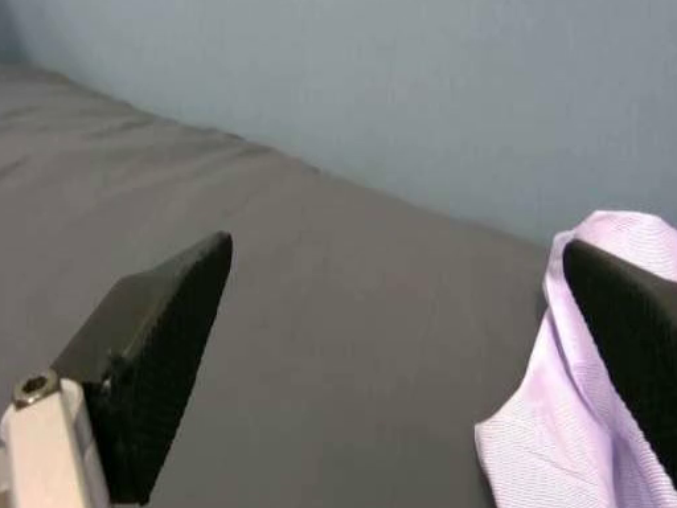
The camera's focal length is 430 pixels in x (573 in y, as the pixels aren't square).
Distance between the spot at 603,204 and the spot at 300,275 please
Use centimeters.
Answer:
50.3
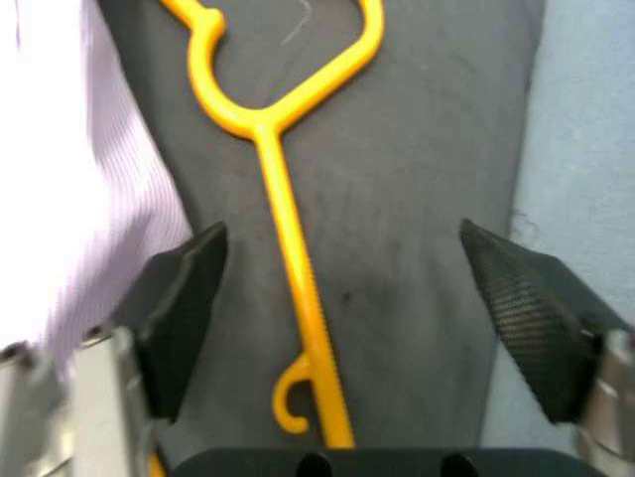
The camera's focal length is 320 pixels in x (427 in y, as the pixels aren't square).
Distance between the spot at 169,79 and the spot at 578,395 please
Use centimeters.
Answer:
18.0
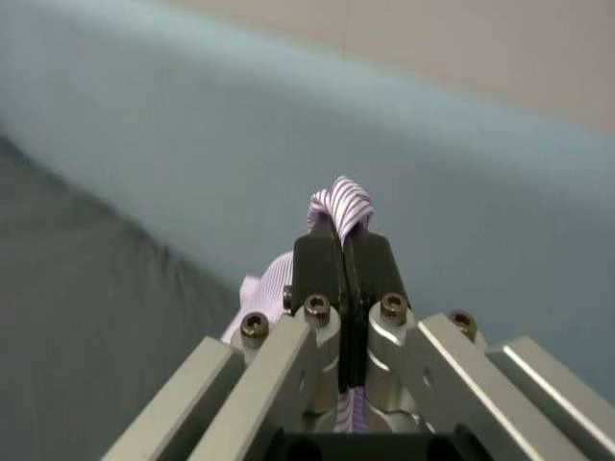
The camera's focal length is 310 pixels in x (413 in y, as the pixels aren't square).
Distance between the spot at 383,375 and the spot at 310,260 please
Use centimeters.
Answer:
3.9
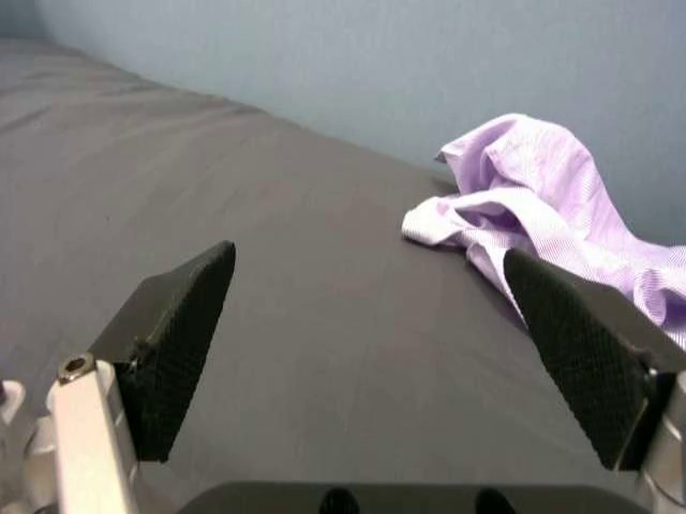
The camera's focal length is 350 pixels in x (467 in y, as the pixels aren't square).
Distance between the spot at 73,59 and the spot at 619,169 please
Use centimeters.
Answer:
115.8
